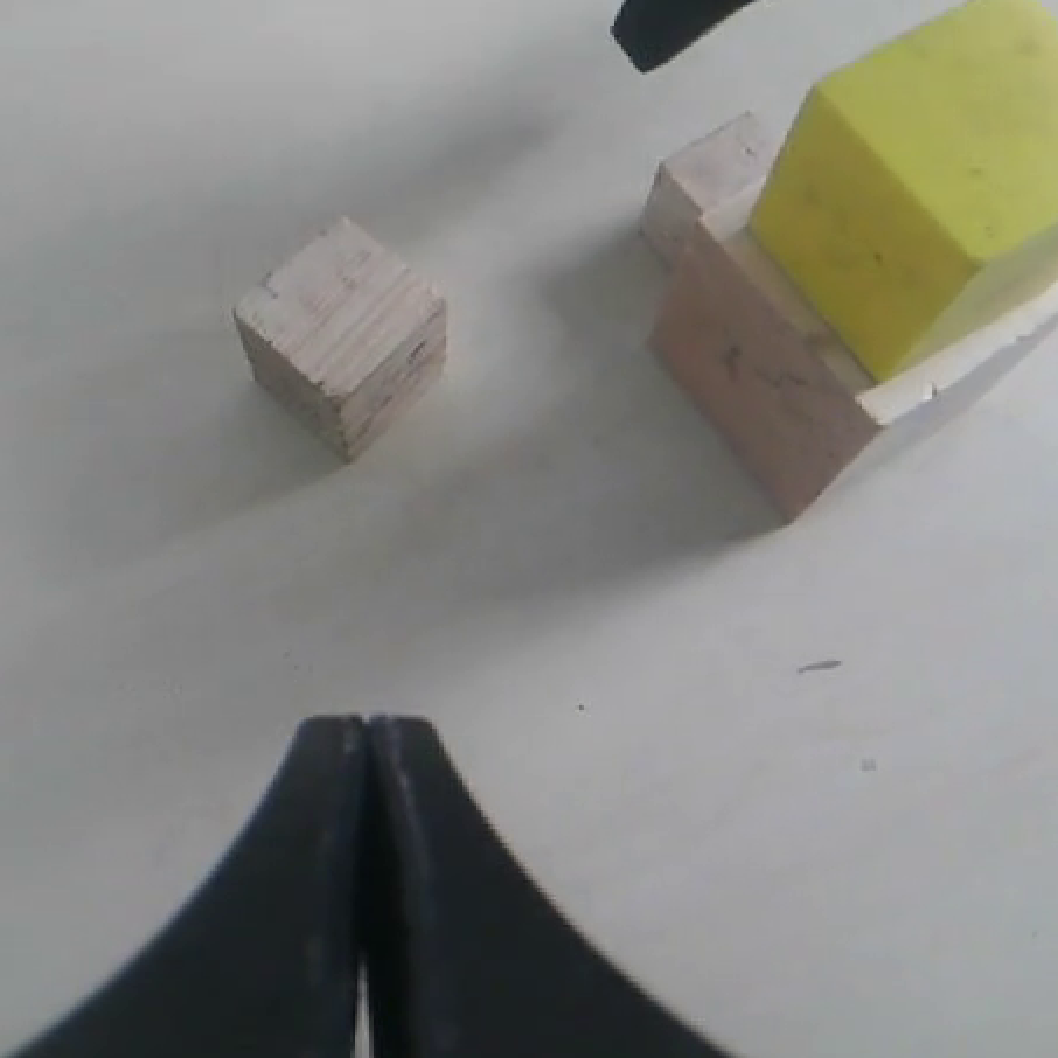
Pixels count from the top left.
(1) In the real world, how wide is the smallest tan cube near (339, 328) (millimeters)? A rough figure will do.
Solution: 64
